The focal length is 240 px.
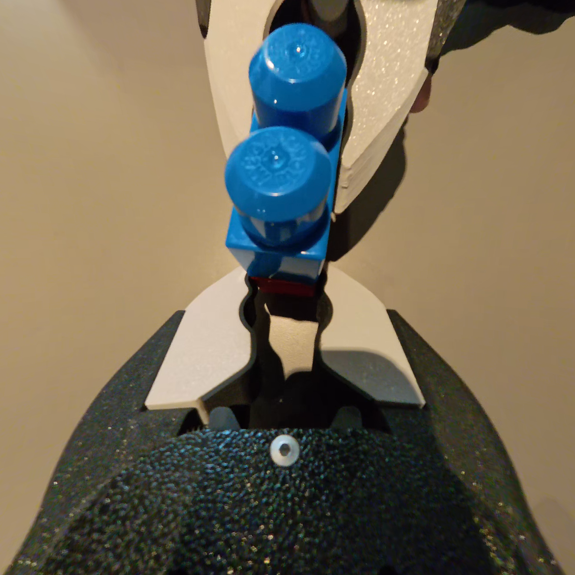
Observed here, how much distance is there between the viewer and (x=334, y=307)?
95 millimetres

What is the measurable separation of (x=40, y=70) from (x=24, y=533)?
1.021ft

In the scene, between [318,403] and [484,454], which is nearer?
[484,454]

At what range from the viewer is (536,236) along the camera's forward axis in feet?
0.48

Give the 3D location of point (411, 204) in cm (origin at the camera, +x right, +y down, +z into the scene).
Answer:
(8.0, -5.3, 15.5)

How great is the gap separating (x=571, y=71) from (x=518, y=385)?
0.22m

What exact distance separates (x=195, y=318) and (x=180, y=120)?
165mm

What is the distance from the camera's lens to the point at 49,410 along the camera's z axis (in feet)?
0.45

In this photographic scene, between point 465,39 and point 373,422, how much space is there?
27.3 centimetres

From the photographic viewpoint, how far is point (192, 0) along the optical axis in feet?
0.66

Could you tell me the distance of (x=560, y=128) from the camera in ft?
0.53

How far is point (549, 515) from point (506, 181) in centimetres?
18.5

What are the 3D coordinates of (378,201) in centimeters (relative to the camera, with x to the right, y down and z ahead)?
(5.9, -5.6, 15.7)

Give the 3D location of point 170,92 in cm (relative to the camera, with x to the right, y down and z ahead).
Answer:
(-8.8, -14.6, 18.1)

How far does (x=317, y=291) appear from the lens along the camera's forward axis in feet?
0.43

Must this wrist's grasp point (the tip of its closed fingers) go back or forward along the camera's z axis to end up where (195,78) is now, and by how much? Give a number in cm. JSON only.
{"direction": "forward", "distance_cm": 3.9}

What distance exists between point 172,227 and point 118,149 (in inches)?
2.99

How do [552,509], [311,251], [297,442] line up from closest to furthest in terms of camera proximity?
[297,442] < [311,251] < [552,509]

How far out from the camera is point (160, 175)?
0.548 feet

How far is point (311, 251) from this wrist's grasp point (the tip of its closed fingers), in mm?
72

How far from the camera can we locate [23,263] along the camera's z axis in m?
0.16

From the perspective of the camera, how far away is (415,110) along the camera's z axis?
6.60 inches

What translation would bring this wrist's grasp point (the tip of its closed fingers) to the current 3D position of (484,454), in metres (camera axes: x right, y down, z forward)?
(0.044, 0.047, -0.090)

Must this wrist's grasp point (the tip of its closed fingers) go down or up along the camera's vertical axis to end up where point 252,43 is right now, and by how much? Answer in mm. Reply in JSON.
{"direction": "up", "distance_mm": 77}

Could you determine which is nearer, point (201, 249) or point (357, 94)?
point (357, 94)

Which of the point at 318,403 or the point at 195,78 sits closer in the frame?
the point at 318,403

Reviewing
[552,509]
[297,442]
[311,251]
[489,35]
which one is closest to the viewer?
[297,442]
